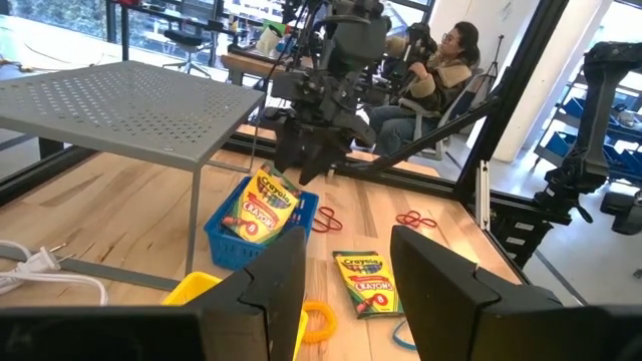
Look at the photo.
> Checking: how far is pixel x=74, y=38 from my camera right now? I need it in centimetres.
That's 372.6 cm.
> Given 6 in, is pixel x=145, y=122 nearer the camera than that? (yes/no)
No.
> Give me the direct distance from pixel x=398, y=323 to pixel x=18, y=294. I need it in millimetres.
roughly 382 mm
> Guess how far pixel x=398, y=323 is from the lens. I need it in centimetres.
The depth is 37.7 cm.
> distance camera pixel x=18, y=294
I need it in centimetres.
Close to 29.6 cm.
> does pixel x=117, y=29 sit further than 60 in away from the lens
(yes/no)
Yes.
